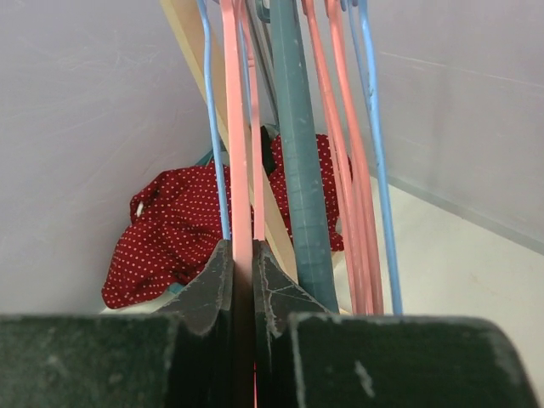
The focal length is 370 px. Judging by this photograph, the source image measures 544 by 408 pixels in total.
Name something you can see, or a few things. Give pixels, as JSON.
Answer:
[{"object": "pink hanger", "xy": [236, 127]}]

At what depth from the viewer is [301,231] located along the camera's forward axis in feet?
0.418

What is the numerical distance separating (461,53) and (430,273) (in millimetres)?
306

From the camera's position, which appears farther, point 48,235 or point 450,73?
point 48,235

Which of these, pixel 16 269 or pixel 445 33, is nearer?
pixel 445 33

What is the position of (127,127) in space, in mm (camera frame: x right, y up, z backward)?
(-236, 124, -583)

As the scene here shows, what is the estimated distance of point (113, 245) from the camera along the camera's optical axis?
2.196 ft

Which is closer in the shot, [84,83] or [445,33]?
[445,33]

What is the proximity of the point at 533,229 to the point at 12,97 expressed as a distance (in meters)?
0.740

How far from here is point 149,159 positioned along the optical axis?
0.642 m

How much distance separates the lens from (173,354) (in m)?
0.032

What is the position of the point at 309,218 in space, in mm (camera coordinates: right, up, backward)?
(13, -5, -127)

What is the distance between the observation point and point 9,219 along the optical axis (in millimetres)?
515

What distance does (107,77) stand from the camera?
526 millimetres

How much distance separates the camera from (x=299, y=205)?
0.422ft

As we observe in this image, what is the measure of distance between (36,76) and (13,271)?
0.309 metres

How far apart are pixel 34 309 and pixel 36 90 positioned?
1.243 feet

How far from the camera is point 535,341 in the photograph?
18.93 inches
